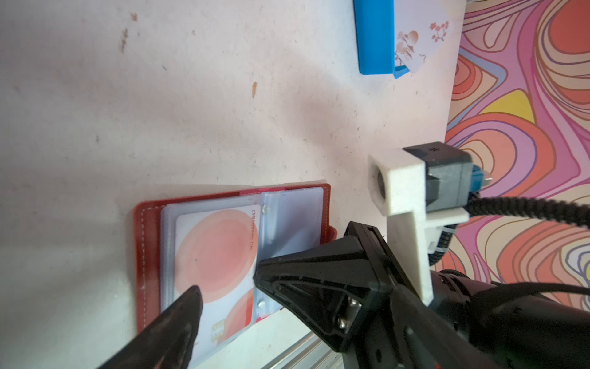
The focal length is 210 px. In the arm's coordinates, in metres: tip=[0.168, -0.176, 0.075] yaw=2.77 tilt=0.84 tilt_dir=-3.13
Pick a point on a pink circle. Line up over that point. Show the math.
Pink circle: at (216, 255)
Going straight down, the gripper lands at: (230, 253)
Error right in the image: about -0.009 m
Error up in the image: about 0.002 m
Image right, in the arm's axes = (cos(yaw), sin(yaw)) = (cos(2.77), sin(2.77)) = (-0.932, 0.363)
Image up, in the arm's axes = (-sin(yaw), cos(yaw)) = (-0.363, -0.932)
Move = error right * image right + error up * image up = -0.009 * (-0.932, 0.363) + 0.002 * (-0.363, -0.932) = (0.008, -0.005) m
Goal = tip + move = (0.168, -0.176) + (0.008, -0.005) = (0.176, -0.181) m
Distance to move = sqrt(0.008^2 + (-0.005)^2) = 0.009 m
Lined up already (within 0.02 m)? 0.009 < 0.02, so yes
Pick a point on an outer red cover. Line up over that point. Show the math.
Outer red cover: at (148, 209)
Going straight down, the gripper lands at: (230, 253)
Error right in the image: about -0.039 m
Error up in the image: about 0.034 m
Image right, in the arm's axes = (cos(yaw), sin(yaw)) = (cos(2.77), sin(2.77)) = (-0.932, 0.363)
Image up, in the arm's axes = (-sin(yaw), cos(yaw)) = (-0.363, -0.932)
Move = error right * image right + error up * image up = -0.039 * (-0.932, 0.363) + 0.034 * (-0.363, -0.932) = (0.024, -0.046) m
Goal = tip + move = (0.168, -0.176) + (0.024, -0.046) = (0.192, -0.222) m
Distance to move = sqrt(0.024^2 + (-0.046)^2) = 0.052 m
Lined up already (within 0.02 m)? 0.052 >= 0.02, so no
